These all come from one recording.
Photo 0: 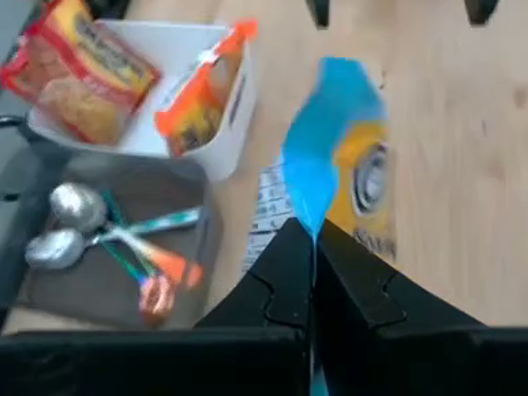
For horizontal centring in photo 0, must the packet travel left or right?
right
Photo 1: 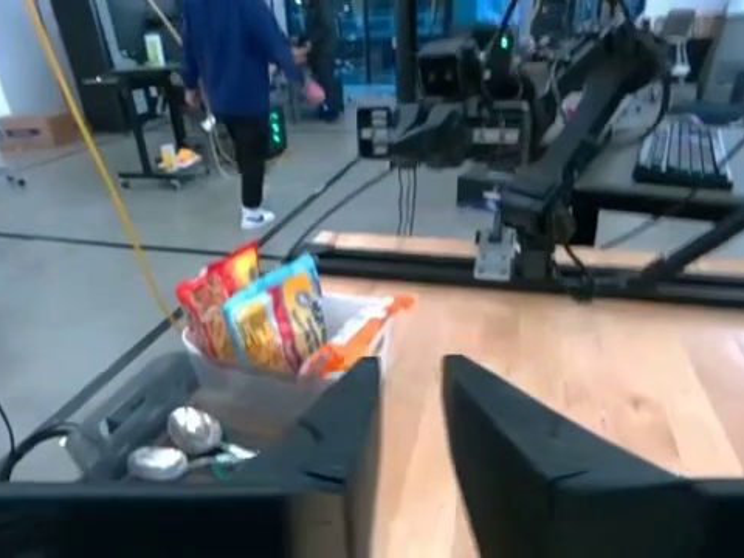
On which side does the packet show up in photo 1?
left
